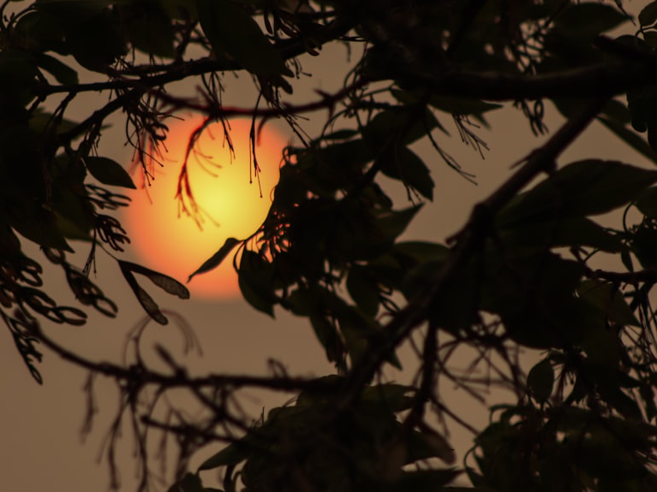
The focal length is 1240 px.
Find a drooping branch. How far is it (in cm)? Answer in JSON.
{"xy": [463, 250], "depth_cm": 82.4}
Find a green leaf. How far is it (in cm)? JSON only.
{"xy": [236, 34], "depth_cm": 101.5}
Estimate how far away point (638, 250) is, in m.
1.259
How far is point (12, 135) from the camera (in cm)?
120.6
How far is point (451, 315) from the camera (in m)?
0.863
